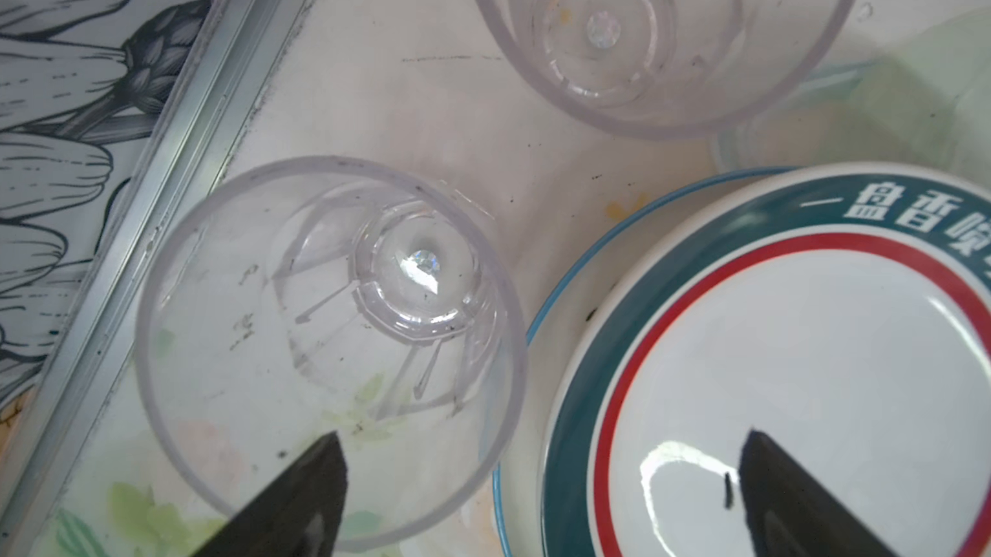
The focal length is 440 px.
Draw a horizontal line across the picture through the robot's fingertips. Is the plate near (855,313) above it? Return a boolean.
True.

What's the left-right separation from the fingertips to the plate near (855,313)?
11.5 centimeters to the right or so.

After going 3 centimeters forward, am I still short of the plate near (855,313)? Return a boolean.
true

